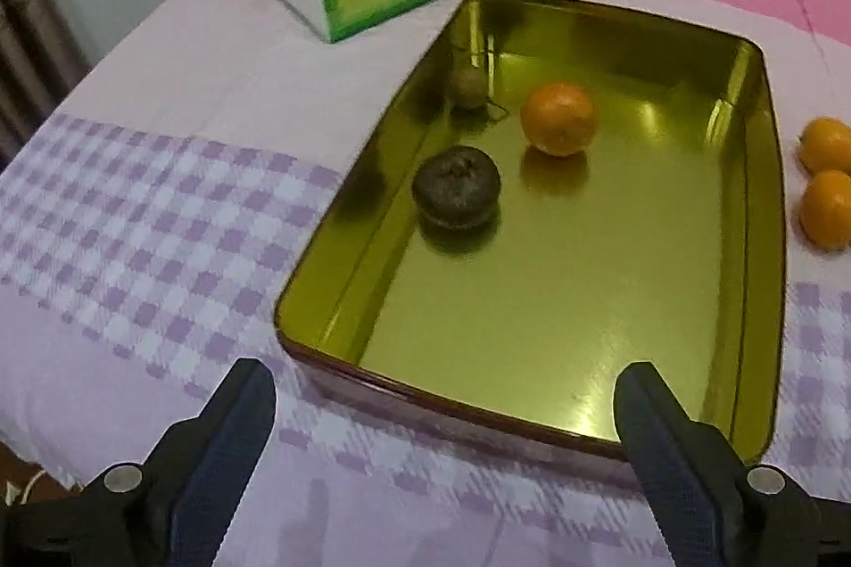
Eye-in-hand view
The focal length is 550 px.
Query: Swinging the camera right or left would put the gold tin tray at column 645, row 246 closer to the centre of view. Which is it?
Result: right
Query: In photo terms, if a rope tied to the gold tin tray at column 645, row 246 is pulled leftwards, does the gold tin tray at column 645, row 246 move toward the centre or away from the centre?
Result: toward the centre
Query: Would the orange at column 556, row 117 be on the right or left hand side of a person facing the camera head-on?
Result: left
